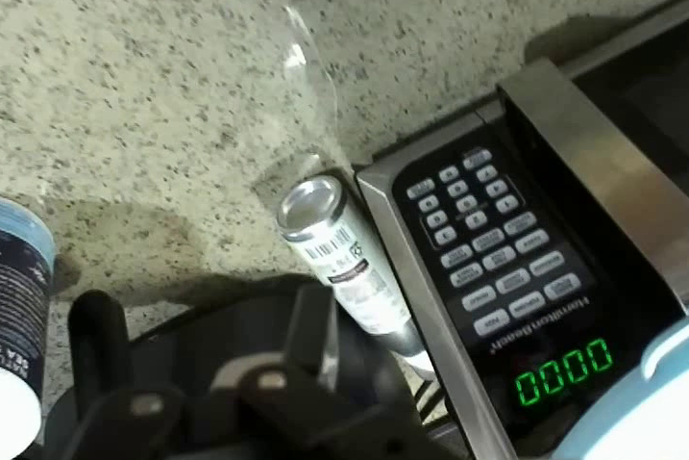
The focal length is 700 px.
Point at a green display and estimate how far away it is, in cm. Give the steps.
Location: (572, 369)
Opposite edges: (518, 393), (608, 351)
Size in the image = √((608 − 518)² + (393 − 351)²) = 99 px
True size ≈ 4.3 cm
Distance from the camera = focal length × true size / size in the image = 700 × 4.3 / 99 = 30.4 cm
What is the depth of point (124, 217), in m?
0.463
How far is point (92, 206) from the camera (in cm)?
45.0
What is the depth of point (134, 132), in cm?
42.6
